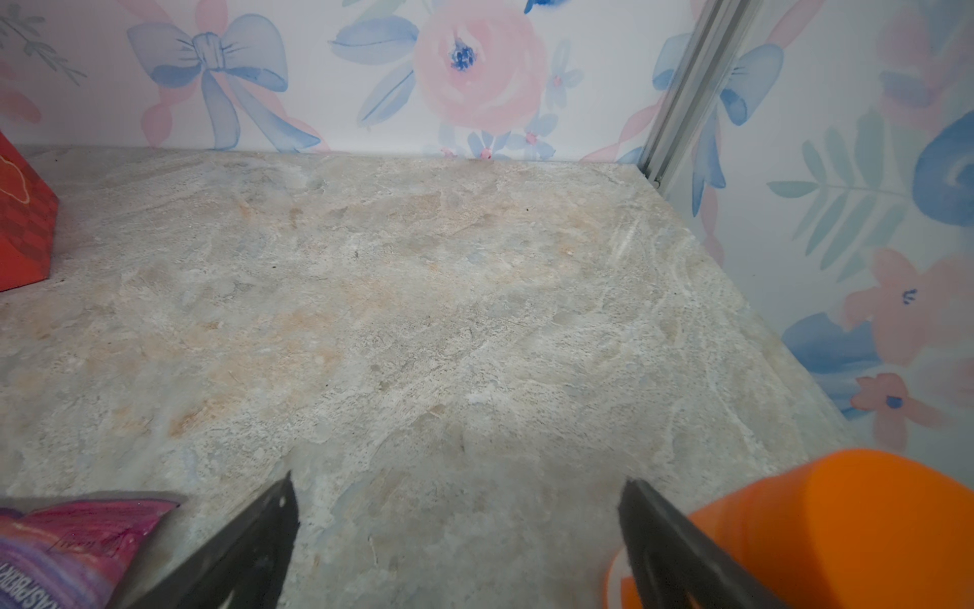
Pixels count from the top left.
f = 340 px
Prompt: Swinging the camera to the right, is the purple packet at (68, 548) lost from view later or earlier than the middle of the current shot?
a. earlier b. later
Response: a

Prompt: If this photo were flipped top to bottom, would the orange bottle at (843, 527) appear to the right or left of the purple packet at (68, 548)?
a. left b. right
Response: b

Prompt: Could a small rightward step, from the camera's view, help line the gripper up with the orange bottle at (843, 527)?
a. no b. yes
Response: b

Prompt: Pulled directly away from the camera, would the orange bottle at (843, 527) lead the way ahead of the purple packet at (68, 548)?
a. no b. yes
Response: a

